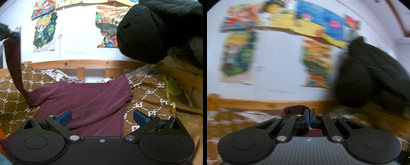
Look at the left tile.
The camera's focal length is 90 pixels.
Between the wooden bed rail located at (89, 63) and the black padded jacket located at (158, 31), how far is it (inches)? 17.9 in
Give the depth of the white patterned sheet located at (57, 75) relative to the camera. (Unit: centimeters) 59.4 cm
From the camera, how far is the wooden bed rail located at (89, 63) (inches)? 23.6 in
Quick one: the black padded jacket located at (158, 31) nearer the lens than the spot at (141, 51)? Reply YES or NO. YES
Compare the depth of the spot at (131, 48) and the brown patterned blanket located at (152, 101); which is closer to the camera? The brown patterned blanket located at (152, 101)
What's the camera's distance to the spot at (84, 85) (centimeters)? 44.5 cm
